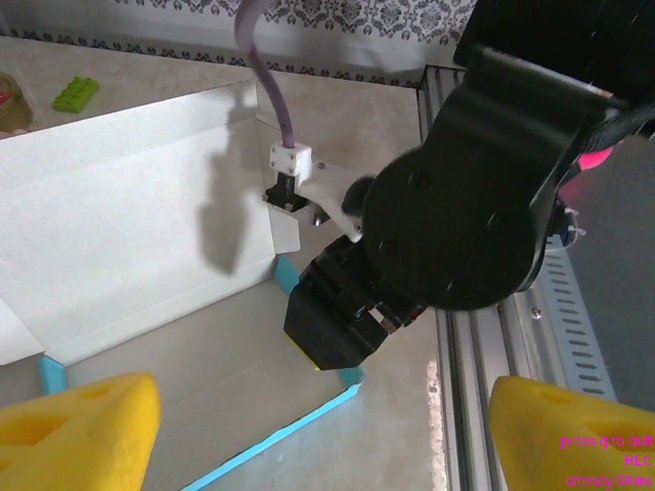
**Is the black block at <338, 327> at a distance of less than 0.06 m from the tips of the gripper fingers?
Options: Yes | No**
No

